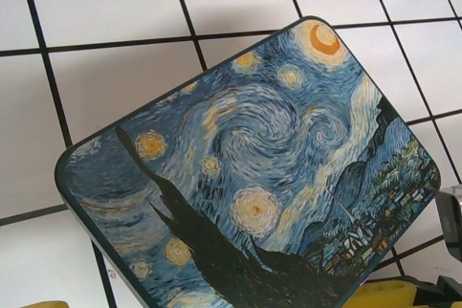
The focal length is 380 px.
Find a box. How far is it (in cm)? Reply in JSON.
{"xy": [248, 199], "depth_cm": 17.3}
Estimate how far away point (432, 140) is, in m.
0.336
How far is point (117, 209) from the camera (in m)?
0.150
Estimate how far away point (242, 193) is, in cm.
17.3
